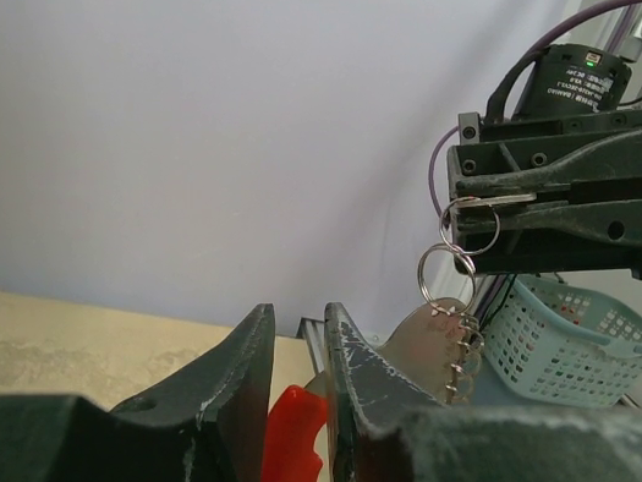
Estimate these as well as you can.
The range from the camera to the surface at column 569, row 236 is 8in.
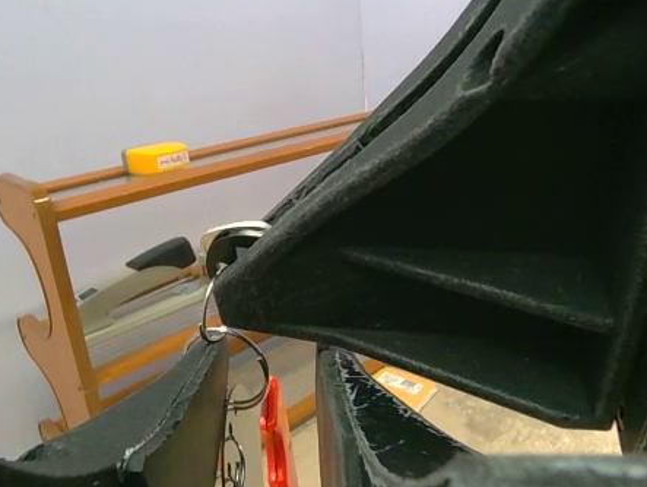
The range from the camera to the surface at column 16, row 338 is 22in.
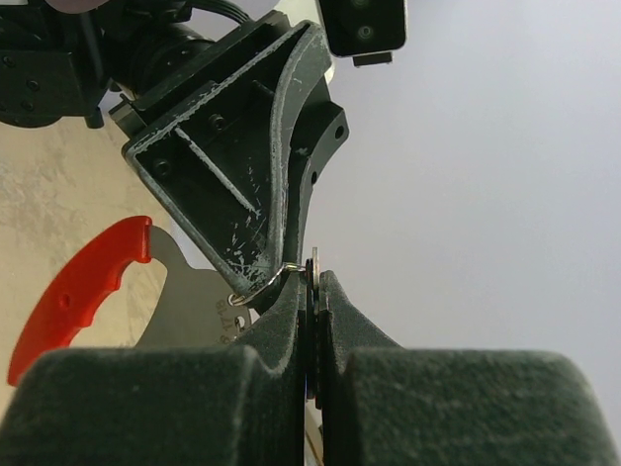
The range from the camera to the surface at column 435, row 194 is 28in.
